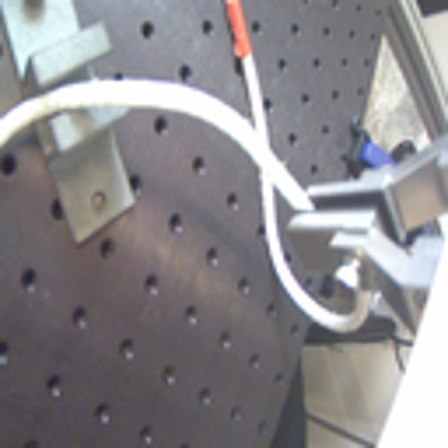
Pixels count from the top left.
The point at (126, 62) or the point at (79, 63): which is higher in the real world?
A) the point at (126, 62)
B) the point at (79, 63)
B
